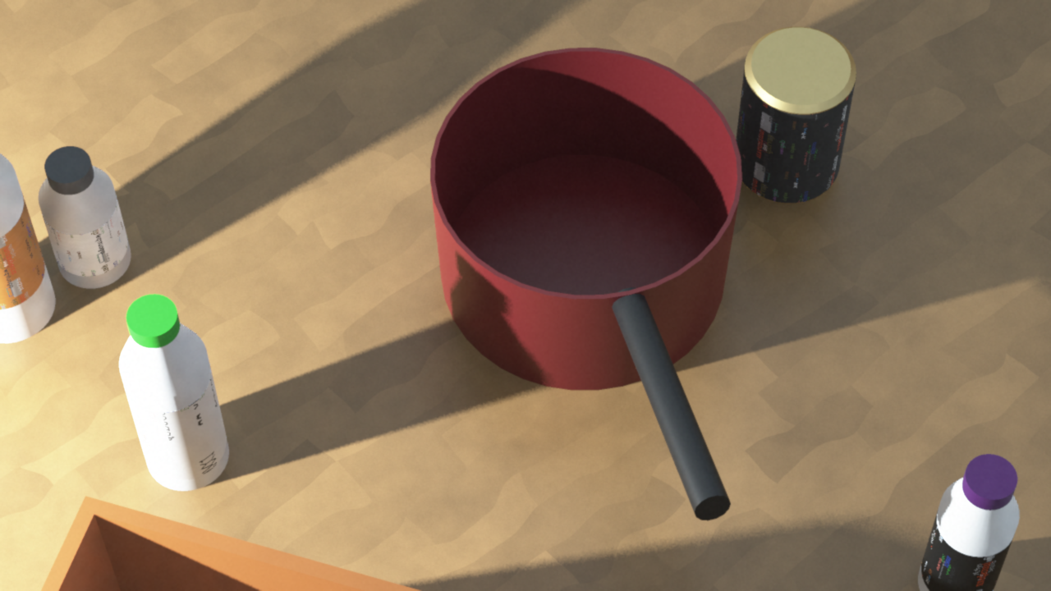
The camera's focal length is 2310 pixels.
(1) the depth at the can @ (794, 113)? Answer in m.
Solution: 1.52
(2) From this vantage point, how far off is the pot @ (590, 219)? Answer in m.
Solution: 1.60
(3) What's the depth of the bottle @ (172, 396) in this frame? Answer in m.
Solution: 1.39
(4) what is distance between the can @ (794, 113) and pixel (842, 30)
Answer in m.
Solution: 0.20
